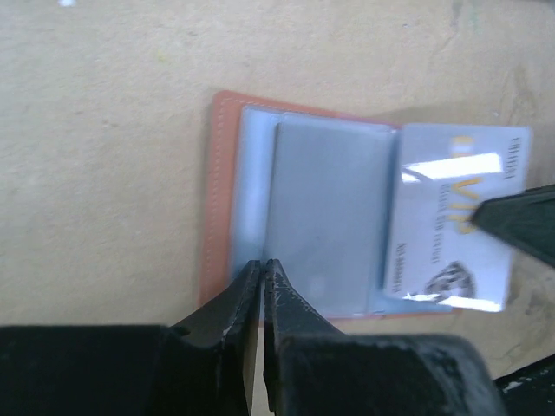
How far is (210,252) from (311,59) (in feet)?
0.331

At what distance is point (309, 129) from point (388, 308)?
10.6cm

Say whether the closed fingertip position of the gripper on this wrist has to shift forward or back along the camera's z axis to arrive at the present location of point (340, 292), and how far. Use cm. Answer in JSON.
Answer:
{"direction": "forward", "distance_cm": 2.4}

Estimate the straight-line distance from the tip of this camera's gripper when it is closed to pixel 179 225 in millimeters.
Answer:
41

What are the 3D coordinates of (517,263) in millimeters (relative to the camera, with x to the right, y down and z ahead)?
(156, 35, 221)

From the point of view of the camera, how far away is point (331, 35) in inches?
6.29

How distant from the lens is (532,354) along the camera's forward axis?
238mm

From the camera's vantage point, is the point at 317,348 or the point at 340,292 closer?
the point at 317,348

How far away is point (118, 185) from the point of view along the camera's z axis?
135mm

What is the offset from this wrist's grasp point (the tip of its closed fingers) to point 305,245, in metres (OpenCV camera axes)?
(0.020, -0.008, 0.014)

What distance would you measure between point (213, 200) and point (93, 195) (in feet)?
0.156

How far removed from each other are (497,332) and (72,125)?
0.269m

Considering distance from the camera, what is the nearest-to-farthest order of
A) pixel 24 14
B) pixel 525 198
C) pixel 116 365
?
pixel 116 365 → pixel 24 14 → pixel 525 198

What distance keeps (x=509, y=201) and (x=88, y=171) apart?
0.571 ft

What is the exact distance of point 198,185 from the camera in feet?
0.478

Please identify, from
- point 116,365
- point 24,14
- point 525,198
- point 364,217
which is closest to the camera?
point 116,365

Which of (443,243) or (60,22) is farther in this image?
(443,243)

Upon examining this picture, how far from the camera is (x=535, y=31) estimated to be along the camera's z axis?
8.06 inches

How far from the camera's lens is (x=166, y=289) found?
0.146 m

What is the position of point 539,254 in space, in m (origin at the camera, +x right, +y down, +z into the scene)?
(0.110, 0.019, 0.142)

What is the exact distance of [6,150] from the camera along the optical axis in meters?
0.121

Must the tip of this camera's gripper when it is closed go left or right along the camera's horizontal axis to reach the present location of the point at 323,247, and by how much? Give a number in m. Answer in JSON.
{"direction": "right", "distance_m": 0.028}

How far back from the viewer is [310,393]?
29 millimetres

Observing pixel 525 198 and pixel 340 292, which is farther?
pixel 340 292

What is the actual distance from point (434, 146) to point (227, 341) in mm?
132

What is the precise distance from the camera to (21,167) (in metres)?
0.123

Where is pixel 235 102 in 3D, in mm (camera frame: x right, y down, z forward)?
(-20, -47, 147)
